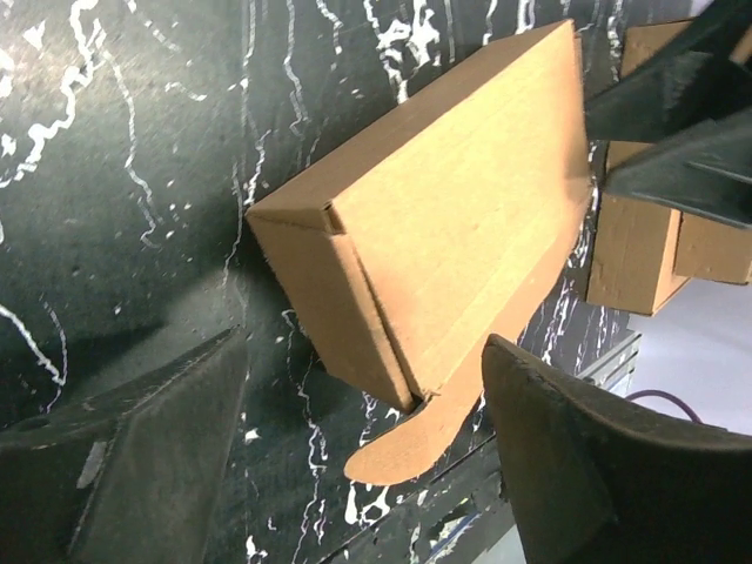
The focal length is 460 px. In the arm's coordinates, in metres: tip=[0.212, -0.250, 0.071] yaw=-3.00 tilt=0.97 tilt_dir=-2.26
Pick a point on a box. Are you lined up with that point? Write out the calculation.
Box: pixel (405, 240)
Where the gripper would land if lowered vertically: (259, 305)
Error right in the picture ≈ 0.024 m
Error up in the picture ≈ 0.030 m
Picture right, in the arm's axes = (cos(yaw), sin(yaw)) = (cos(-3.00), sin(-3.00)) = (-0.990, -0.141)
Picture up, in the arm's axes = (-sin(yaw), cos(yaw)) = (0.141, -0.990)
Move = error right × picture right + error up × picture up = 0.024 × (-0.990, -0.141) + 0.030 × (0.141, -0.990) = (-0.020, -0.033) m
New position = tip + move = (0.212, -0.250) + (-0.020, -0.033) = (0.192, -0.283) m
Length of the move = √((-0.020)² + (-0.033)²) = 0.039 m
Lined up (within 0.02 m)? 0.039 ≥ 0.02, so no
